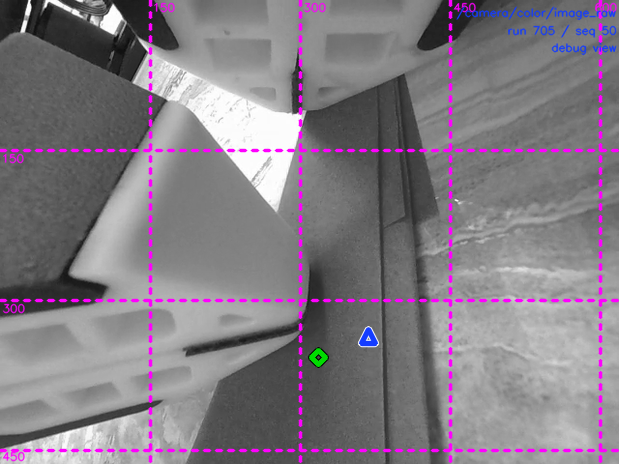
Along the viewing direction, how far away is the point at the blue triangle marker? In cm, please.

6.2

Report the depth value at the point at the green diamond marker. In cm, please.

6.9

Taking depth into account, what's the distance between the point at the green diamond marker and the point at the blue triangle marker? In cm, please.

1.2

